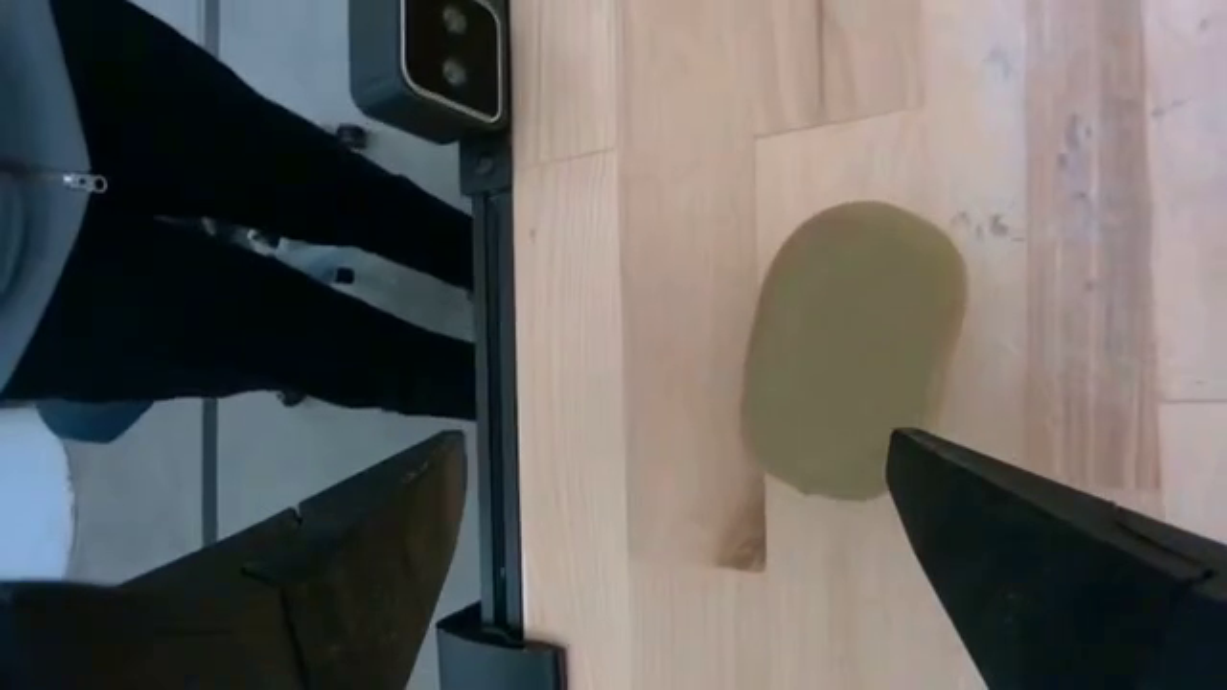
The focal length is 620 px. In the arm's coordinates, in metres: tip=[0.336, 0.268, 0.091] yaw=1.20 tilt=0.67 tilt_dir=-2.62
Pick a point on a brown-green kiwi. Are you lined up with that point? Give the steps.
Brown-green kiwi: pixel (856, 355)
Spot straight below the gripper: (758, 434)
Offset right in the image ≈ 0.023 m
Offset up in the image ≈ 0.019 m
Image right, in the arm's axes = (cos(yaw), sin(yaw)) = (cos(1.20), sin(1.20)) = (0.362, 0.932)
Image up, in the arm's axes = (-sin(yaw), cos(yaw)) = (-0.932, 0.362)
Move = offset right × image right + offset up × image up = 0.023 × (0.362, 0.932) + 0.019 × (-0.932, 0.362) = (-0.009, 0.028) m
Goal = tip + move = (0.336, 0.268) + (-0.009, 0.028) = (0.327, 0.296) m
Length of the move = √((-0.009)² + 0.028²) = 0.029 m
Lined up (within 0.02 m)? 0.029 ≥ 0.02, so no
